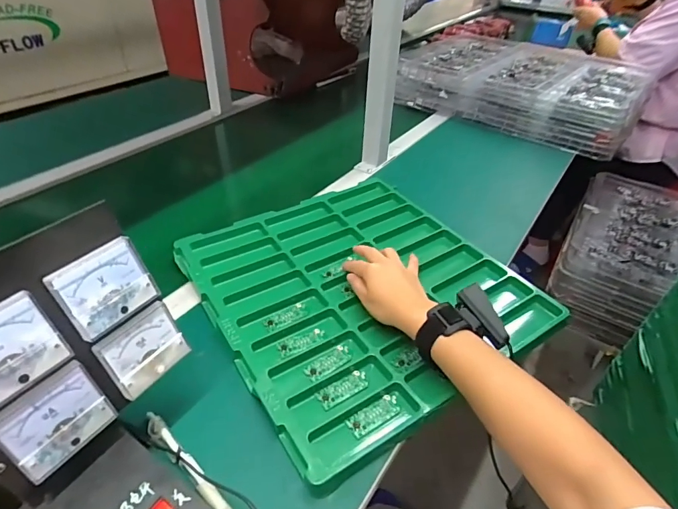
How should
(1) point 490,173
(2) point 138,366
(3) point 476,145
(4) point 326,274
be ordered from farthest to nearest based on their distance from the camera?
1. (3) point 476,145
2. (1) point 490,173
3. (4) point 326,274
4. (2) point 138,366

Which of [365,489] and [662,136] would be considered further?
[662,136]

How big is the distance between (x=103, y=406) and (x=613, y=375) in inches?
30.71

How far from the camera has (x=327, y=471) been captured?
1.176 ft

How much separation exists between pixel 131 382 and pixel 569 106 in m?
0.979

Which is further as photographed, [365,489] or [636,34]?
[636,34]

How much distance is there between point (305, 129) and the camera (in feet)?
3.665

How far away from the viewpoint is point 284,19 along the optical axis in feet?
4.681

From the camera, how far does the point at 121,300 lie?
33.2cm

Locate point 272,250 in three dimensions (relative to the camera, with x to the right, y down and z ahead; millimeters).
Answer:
(-98, -6, 617)

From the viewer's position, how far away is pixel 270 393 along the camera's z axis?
0.422 meters

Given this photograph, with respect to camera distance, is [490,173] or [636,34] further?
[636,34]

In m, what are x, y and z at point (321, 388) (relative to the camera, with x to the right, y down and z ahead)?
(-0.018, 0.141, 0.443)

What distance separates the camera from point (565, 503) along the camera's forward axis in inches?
11.71

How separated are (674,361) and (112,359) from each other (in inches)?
26.88

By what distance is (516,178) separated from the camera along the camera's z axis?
842 millimetres

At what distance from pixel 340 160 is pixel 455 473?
77.4 cm

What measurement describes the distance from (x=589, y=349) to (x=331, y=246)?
95.8 cm

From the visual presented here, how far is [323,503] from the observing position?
0.365 m

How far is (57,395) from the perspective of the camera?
30.5 centimetres

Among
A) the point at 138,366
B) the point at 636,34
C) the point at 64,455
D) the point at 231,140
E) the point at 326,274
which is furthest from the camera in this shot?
the point at 636,34

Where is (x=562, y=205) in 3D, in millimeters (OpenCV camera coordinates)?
(815, -180, 1526)

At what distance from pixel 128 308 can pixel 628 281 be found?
85.3 centimetres
